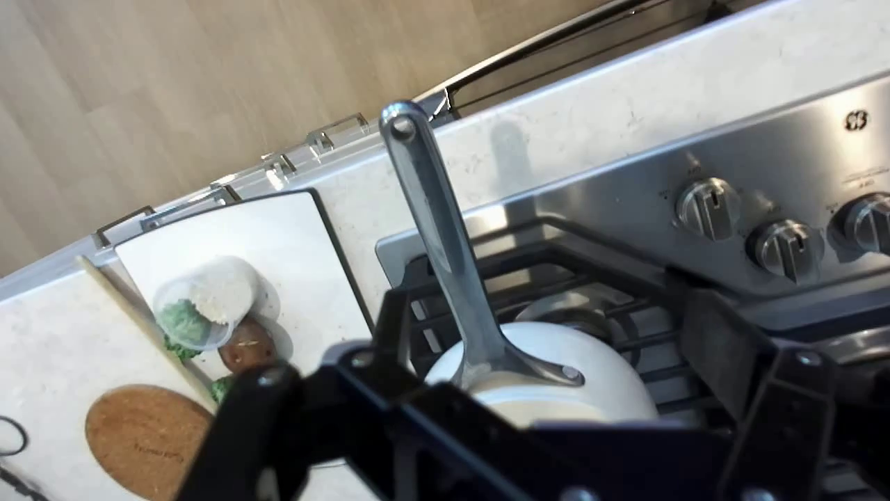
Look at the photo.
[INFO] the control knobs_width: 4.7cm
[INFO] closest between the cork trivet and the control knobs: The control knobs
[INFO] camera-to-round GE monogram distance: 35.9cm
